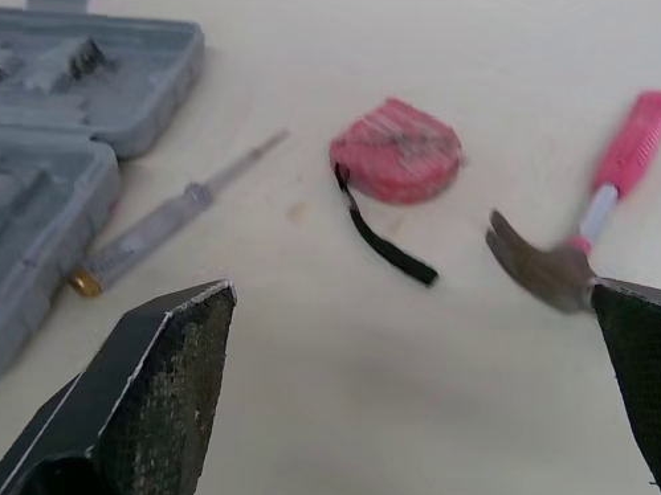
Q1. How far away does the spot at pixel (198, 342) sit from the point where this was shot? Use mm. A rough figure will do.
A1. 83

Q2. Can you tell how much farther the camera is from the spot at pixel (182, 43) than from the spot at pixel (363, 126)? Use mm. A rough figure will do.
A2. 67

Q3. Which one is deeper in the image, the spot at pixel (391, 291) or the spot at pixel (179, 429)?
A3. spot at pixel (391, 291)

